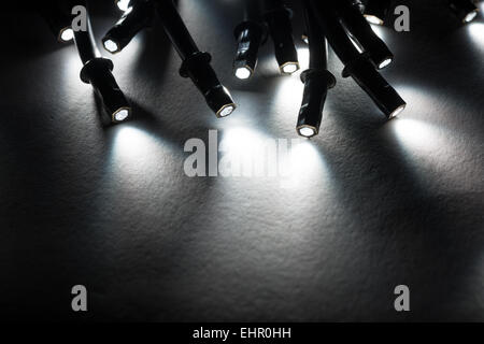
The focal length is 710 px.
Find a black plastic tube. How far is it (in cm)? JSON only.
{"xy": [101, 75], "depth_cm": 17.9}
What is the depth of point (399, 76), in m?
0.185
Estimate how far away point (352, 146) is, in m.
0.170
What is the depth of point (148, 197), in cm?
16.5
